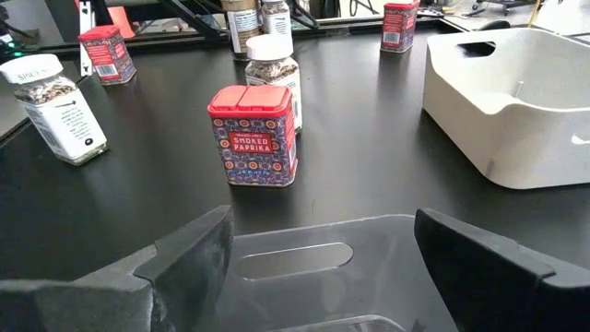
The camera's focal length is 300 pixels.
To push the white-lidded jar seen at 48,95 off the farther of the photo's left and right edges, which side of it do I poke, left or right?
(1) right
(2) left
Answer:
2
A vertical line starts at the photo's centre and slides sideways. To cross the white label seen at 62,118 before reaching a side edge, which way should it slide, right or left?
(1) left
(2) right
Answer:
1
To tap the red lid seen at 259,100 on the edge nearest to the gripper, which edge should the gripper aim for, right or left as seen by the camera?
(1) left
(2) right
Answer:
2
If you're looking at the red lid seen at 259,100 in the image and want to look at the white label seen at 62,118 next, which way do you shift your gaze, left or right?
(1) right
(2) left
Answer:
2
